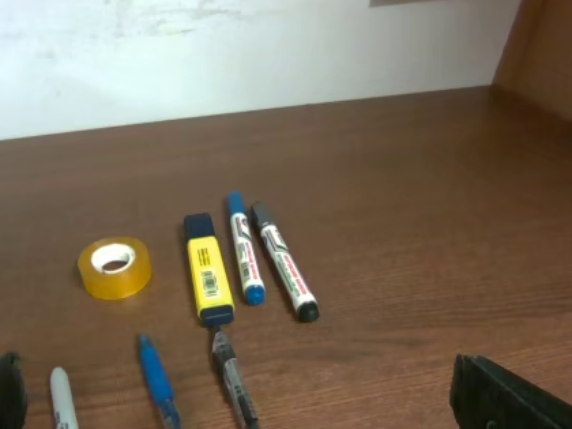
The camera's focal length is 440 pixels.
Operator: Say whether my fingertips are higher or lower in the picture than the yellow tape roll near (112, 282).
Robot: lower
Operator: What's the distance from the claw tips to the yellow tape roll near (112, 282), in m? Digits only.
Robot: 0.254
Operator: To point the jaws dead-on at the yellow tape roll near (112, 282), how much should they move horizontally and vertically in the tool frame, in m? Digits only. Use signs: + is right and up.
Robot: [-0.098, -0.111]
